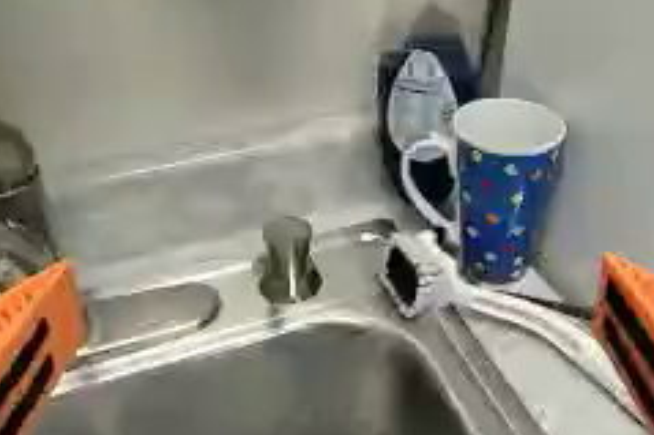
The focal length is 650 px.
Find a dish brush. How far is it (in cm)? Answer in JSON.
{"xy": [526, 313], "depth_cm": 51.0}
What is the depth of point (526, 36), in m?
0.561
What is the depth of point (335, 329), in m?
0.539
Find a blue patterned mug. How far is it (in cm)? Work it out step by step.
Location: (504, 190)
Endpoints: (455, 115), (539, 234)
Size in the image = sqrt((539 - 455)**2 + (234 - 115)**2) = 146 px
Actual size ~ 12.0 cm
Depth = focal length * actual size / size in the image = 650 * 12.0 / 146 = 53.4 cm
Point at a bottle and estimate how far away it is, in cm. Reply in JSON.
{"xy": [422, 86], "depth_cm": 55.9}
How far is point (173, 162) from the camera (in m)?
0.584
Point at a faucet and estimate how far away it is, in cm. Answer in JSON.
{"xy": [1, 184], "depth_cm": 42.7}
